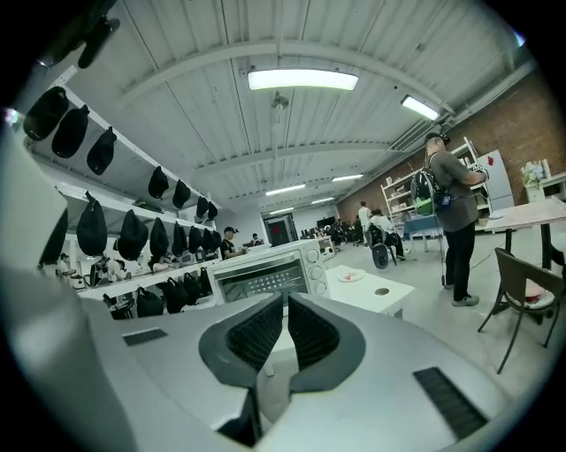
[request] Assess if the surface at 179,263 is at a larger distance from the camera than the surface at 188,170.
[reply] no
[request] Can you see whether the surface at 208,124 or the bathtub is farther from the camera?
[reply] I can't see the bathtub here.
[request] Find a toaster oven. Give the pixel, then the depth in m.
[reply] 265,274, 0.47 m
